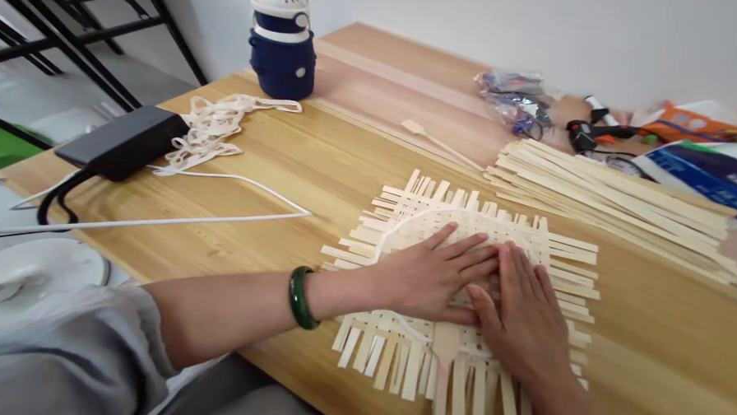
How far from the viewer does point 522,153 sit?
0.405 m

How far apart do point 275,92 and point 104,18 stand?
1.733m

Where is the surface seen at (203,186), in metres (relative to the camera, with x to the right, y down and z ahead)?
(-0.218, -0.037, 0.336)

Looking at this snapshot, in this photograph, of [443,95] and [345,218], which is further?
[443,95]

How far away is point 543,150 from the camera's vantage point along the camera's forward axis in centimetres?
41.2

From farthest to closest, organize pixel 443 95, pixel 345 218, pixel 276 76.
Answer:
pixel 443 95, pixel 276 76, pixel 345 218

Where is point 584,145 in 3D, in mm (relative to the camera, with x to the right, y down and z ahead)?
(377, -146, 453)

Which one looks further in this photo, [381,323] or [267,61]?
[267,61]

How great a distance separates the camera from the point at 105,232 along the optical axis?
0.979 feet

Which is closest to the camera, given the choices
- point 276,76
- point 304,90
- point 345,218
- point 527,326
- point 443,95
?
point 527,326

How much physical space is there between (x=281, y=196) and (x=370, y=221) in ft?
0.409

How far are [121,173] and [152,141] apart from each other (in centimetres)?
6.7

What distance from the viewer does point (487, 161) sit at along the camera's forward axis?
1.411 feet

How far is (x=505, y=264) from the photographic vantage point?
0.310 meters

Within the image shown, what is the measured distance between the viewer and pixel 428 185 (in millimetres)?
377

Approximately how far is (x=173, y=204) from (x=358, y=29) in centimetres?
65.9

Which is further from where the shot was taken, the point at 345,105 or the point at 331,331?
the point at 345,105

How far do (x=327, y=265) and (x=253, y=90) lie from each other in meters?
0.424

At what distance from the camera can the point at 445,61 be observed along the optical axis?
563 mm

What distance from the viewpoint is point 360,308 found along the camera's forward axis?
0.244 meters

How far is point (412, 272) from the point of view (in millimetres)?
285

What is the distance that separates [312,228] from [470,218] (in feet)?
0.692

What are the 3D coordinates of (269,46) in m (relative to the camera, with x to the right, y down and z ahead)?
(-0.139, -0.300, 0.330)
